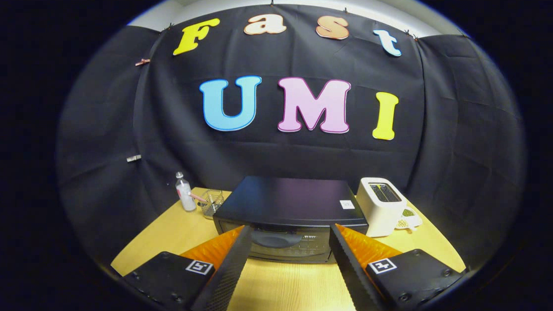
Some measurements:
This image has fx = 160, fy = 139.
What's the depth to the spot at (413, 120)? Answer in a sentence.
That's 717 mm.
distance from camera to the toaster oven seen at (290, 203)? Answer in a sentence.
The toaster oven seen at (290, 203) sits about 348 mm away.
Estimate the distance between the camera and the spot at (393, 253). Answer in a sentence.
I'd estimate 64 mm.
